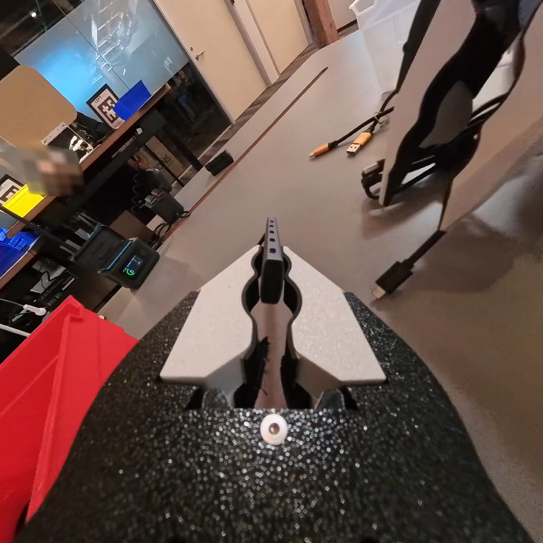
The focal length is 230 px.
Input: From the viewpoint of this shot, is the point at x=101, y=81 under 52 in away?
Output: no
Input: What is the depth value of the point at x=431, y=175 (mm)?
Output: 196 mm
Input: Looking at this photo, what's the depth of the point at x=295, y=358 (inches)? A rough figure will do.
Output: 3 in
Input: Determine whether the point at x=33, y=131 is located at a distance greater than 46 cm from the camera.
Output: yes
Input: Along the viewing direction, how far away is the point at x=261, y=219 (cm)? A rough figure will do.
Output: 30 cm
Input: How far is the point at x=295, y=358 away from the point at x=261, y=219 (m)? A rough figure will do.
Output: 0.25 m
